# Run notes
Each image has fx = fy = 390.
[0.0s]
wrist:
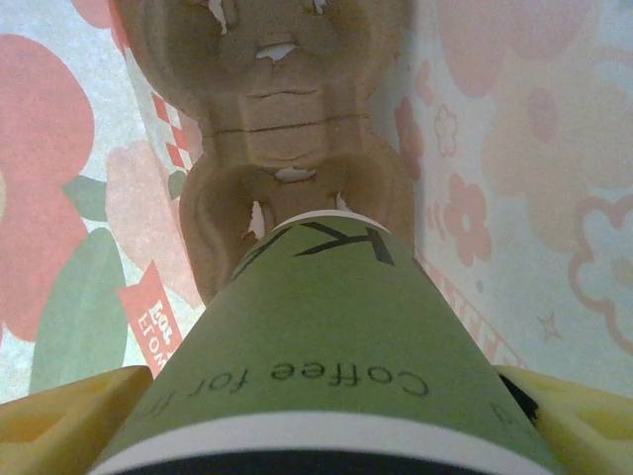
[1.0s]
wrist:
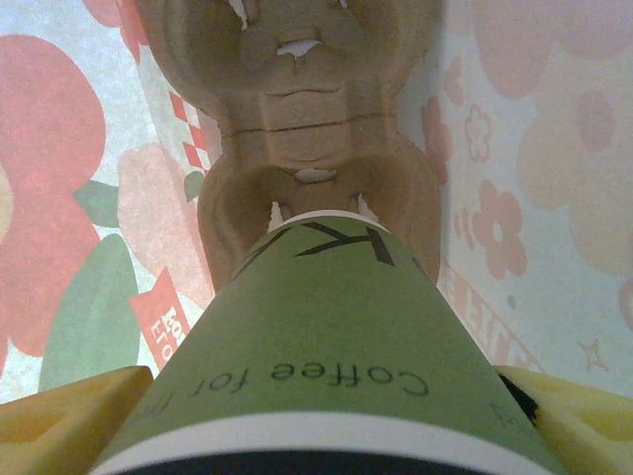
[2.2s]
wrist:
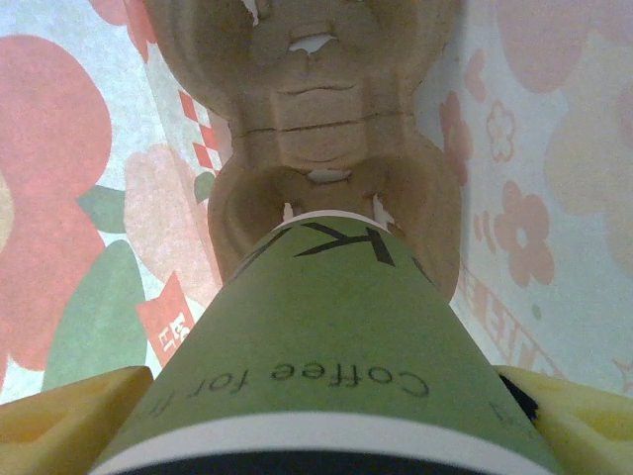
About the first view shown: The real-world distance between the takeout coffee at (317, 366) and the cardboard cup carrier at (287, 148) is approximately thirteen centimetres.
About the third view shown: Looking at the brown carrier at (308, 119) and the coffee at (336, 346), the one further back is the brown carrier.
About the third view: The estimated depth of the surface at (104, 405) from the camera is seven centimetres.
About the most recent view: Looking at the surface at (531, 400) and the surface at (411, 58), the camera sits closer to the surface at (531, 400).
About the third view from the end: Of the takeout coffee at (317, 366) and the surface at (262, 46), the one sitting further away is the surface at (262, 46).
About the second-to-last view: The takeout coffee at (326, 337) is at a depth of six centimetres.
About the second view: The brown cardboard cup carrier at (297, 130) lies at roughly sixteen centimetres from the camera.
